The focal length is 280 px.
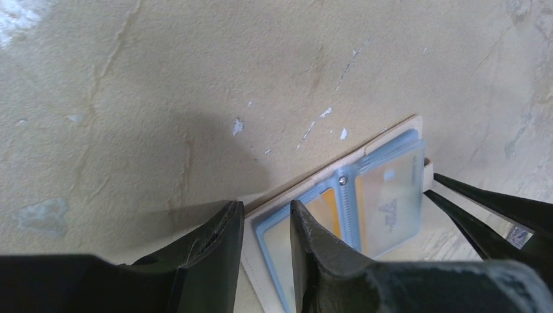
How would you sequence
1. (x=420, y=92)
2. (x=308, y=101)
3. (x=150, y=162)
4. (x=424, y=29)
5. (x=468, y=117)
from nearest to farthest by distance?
(x=150, y=162)
(x=308, y=101)
(x=424, y=29)
(x=420, y=92)
(x=468, y=117)

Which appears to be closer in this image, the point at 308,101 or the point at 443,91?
the point at 308,101

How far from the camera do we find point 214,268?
80 mm

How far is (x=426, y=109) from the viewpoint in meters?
0.209

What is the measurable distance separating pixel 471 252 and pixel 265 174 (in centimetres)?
37.3

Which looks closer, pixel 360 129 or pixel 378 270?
pixel 378 270

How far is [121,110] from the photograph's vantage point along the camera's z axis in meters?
0.108

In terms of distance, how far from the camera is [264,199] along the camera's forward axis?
16.1 centimetres

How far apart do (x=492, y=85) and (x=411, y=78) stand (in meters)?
0.116

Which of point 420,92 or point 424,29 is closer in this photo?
point 424,29

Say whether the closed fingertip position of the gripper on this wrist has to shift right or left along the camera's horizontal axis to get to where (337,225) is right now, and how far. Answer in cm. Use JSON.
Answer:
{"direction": "right", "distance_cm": 4.8}

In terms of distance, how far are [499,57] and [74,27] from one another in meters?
0.297

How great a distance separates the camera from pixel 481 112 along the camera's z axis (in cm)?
25.5

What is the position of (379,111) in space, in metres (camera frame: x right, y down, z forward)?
(0.064, -0.031, 0.183)

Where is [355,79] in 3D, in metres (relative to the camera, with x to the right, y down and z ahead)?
(0.044, -0.047, 0.163)

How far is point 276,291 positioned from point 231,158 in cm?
11.1

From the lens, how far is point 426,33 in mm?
180

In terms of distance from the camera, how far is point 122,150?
0.113 meters

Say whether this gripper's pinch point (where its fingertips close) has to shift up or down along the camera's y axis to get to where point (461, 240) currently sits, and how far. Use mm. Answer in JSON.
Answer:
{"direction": "down", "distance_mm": 77}

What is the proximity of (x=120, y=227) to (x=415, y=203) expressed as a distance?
229mm

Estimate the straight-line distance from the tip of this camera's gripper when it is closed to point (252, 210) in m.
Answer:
0.014

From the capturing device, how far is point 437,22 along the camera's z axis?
181 millimetres

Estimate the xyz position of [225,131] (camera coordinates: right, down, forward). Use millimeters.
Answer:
(-26, -13, 133)

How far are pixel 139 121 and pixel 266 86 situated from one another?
59mm

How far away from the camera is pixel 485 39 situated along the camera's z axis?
0.216 metres

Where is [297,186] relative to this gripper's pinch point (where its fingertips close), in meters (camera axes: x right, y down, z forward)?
(0.018, -0.009, 0.018)

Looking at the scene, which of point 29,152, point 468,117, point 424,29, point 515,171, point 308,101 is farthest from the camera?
point 515,171
